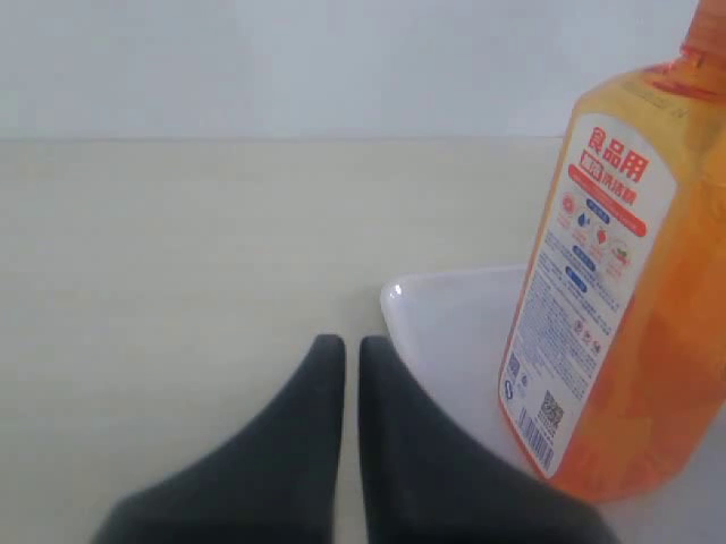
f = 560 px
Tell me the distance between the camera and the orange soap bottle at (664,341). 0.217 m.
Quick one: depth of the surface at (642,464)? 0.278 m.
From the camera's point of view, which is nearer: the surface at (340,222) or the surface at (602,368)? The surface at (602,368).
